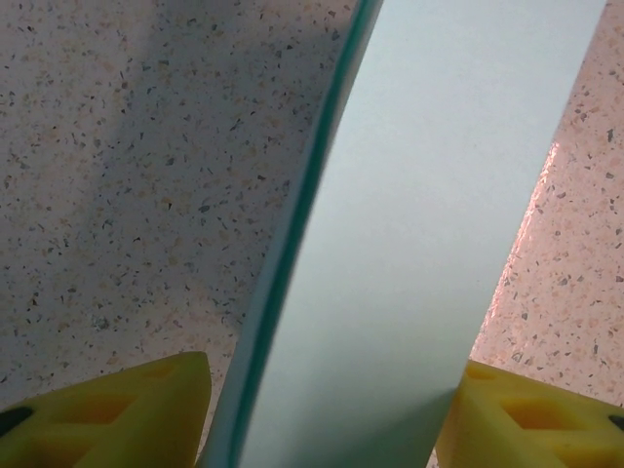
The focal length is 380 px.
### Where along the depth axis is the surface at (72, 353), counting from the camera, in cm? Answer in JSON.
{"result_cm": 17.6}

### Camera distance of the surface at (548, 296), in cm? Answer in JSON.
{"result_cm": 17.0}

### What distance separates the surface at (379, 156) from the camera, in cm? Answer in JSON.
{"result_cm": 6.7}

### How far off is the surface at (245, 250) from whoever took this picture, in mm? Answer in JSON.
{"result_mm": 173}

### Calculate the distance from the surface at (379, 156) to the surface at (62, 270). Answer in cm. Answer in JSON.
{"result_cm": 17.0}

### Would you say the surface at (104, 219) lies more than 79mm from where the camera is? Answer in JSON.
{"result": true}

